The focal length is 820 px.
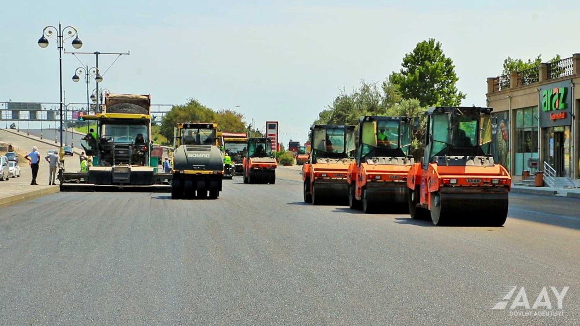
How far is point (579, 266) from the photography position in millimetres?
11383

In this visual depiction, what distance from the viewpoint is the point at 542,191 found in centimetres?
3934

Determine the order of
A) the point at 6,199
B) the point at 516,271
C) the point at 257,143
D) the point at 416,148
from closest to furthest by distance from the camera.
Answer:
the point at 516,271
the point at 6,199
the point at 257,143
the point at 416,148

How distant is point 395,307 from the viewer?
8570 mm

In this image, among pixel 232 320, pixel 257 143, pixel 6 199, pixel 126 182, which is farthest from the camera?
pixel 257 143

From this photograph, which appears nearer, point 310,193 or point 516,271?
point 516,271

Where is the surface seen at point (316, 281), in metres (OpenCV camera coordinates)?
(0.33, 1.47, 10.16)

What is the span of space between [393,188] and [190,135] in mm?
14043

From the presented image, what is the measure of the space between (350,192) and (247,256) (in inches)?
506

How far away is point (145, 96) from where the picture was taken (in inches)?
1459

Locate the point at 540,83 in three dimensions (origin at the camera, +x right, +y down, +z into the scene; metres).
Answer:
(14.91, -4.72, 48.91)

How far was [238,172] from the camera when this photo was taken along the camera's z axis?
65500mm

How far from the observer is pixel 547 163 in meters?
48.8

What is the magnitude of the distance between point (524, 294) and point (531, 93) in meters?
43.3

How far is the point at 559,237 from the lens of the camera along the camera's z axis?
15.5m

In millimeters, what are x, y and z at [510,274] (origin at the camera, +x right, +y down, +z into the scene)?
(2869, 1455, 10664)

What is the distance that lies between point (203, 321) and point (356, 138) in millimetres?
18401

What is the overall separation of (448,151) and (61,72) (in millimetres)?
29103

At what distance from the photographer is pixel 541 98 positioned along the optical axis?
48625 millimetres

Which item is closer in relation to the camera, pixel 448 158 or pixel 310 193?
pixel 448 158

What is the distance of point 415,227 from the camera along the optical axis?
18.1m

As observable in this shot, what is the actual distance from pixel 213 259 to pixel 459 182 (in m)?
7.58

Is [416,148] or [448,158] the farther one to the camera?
[416,148]
